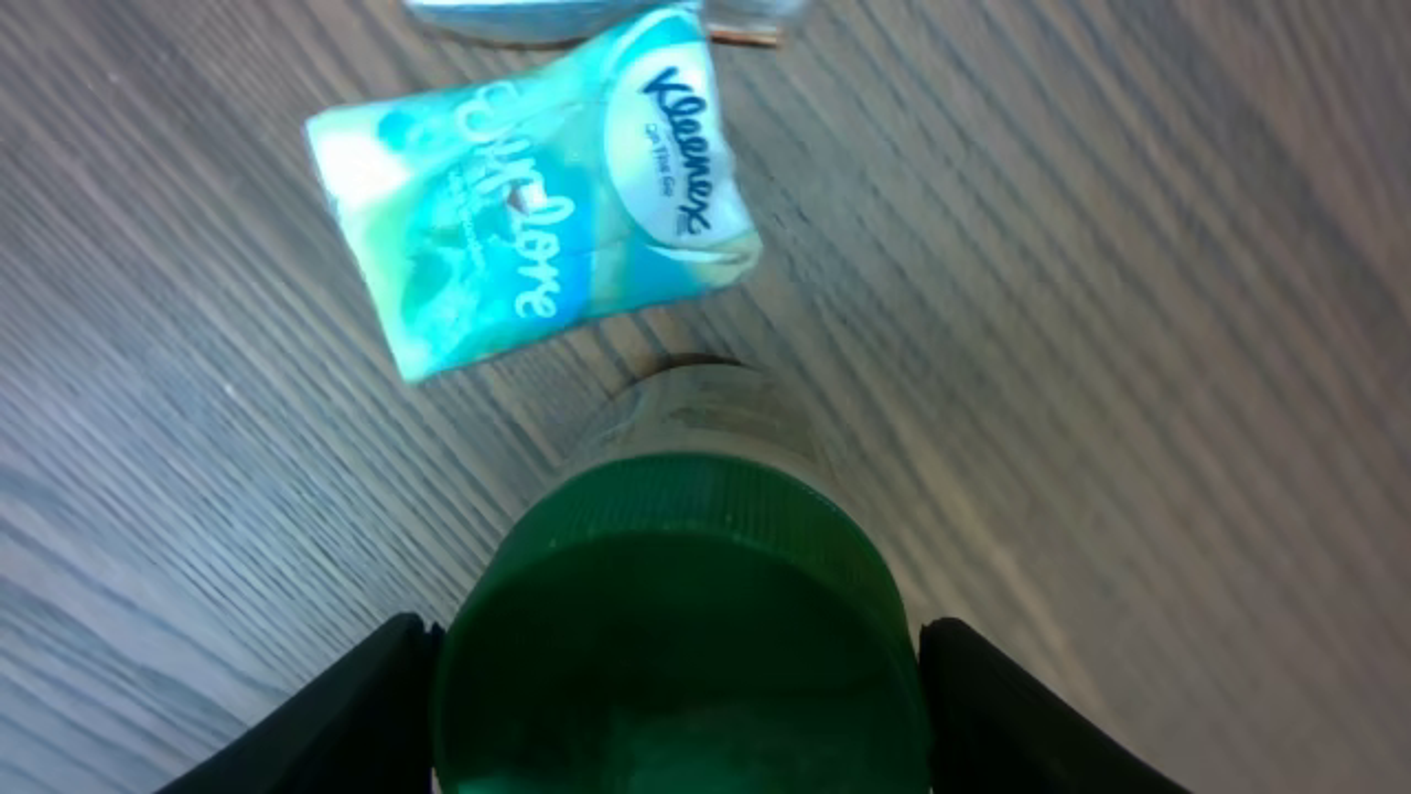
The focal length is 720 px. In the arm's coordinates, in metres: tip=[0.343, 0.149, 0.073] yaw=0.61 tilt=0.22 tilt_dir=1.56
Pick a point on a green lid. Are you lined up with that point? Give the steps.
Green lid: pixel (677, 658)
Where the gripper would land: (697, 656)
Gap right in the picture ≈ -0.004 m
Gap up in the picture ≈ 0.010 m
Picture right, in the arm's axes = (cos(yaw), sin(yaw)) = (cos(0.61), sin(0.61)) = (0.820, 0.573)
Picture up, in the arm's axes = (-sin(yaw), cos(yaw)) = (-0.573, 0.820)
Move = gap right · picture right + gap up · picture up = -0.004 · (0.820, 0.573) + 0.010 · (-0.573, 0.820) = (-0.009, 0.006) m
Target = tip + move = (0.343, 0.149) + (-0.009, 0.006) = (0.334, 0.155) m
Distance to move = √((-0.009)² + 0.006²) = 0.011 m
Lined up (within 0.02 m)? 0.011 < 0.02, so yes
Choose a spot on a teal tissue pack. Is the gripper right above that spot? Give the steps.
Teal tissue pack: pixel (536, 201)
Where the gripper would land: (697, 656)
Gap right in the picture ≈ -0.023 m
Gap up in the picture ≈ 0.060 m
Picture right, in the arm's axes = (cos(yaw), sin(yaw)) = (cos(0.61), sin(0.61)) = (0.820, 0.573)
Picture up, in the arm's axes = (-sin(yaw), cos(yaw)) = (-0.573, 0.820)
Move = gap right · picture right + gap up · picture up = -0.023 · (0.820, 0.573) + 0.060 · (-0.573, 0.820) = (-0.053, 0.036) m
Target = tip + move = (0.343, 0.149) + (-0.053, 0.036) = (0.290, 0.185) m
Distance to move = √((-0.053)² + 0.036²) = 0.064 m
Lined up (within 0.02 m)? 0.064 ≥ 0.02, so no
